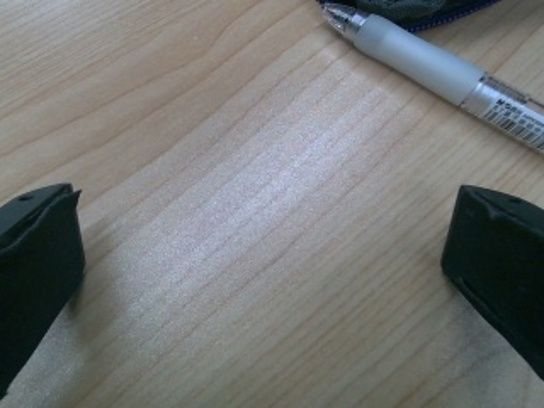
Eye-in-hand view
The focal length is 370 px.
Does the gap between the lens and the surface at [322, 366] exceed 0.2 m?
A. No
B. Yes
A.
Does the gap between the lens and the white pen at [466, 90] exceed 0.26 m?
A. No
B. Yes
A.
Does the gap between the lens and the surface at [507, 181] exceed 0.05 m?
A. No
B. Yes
B.
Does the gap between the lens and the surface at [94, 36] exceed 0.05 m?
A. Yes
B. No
A.
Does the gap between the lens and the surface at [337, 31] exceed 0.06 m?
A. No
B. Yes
B.
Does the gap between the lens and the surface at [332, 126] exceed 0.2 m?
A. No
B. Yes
A.
